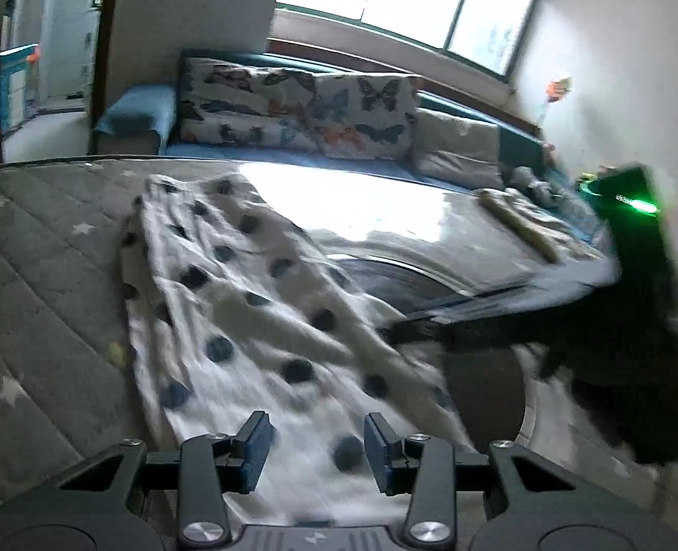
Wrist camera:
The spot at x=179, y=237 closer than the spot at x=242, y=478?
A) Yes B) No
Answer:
B)
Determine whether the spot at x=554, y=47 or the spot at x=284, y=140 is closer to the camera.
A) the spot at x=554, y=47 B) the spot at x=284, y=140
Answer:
B)
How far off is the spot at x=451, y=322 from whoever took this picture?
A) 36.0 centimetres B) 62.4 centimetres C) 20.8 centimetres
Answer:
C)
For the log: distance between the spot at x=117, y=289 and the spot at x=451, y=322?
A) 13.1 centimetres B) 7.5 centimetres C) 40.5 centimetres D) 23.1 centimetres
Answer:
D)
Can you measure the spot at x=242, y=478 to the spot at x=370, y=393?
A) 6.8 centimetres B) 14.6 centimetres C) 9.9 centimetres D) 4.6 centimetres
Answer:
B)
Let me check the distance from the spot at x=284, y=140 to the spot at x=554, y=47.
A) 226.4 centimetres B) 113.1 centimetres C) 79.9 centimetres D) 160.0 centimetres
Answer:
A)
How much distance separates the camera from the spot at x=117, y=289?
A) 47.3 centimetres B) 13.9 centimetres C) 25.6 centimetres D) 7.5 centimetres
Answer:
C)
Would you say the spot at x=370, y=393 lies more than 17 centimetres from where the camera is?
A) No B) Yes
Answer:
B)
